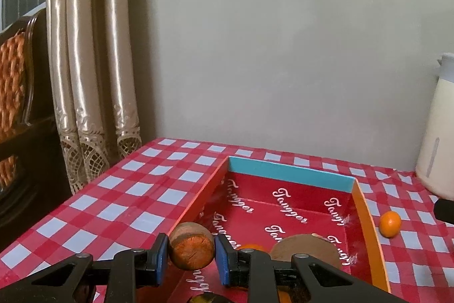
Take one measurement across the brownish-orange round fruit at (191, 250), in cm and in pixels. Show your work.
Actual size ≈ 2.9 cm
Edges: (191, 222), (192, 271)
Apparent size = √((192 − 191)² + (271 − 222)²) = 49 px
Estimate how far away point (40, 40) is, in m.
0.495
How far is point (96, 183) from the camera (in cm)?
37.9
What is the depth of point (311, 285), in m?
0.070
